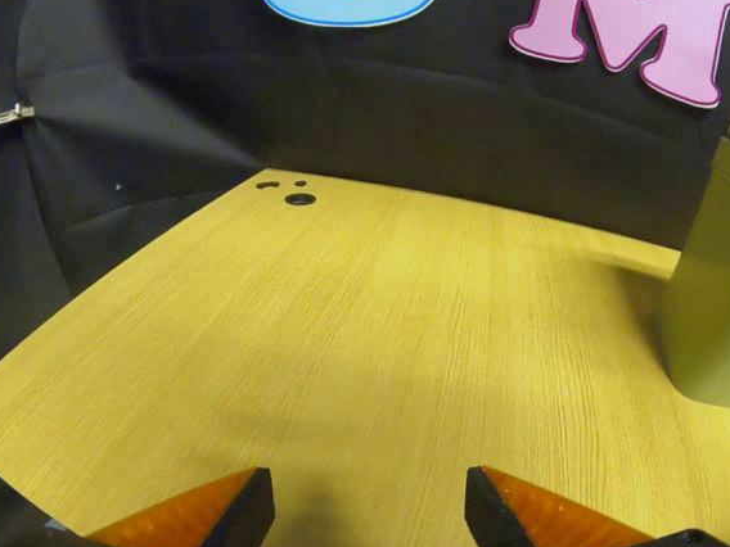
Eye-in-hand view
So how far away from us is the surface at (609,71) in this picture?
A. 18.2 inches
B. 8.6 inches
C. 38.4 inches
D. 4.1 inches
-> A. 18.2 inches
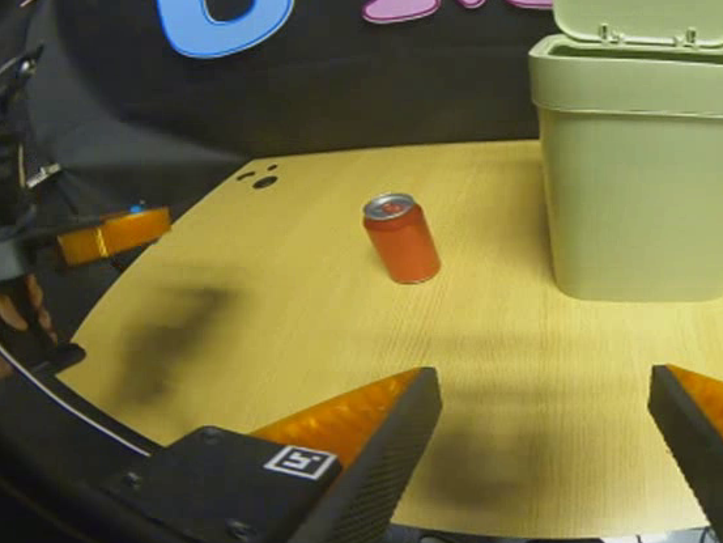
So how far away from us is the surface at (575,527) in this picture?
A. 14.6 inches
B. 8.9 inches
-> B. 8.9 inches
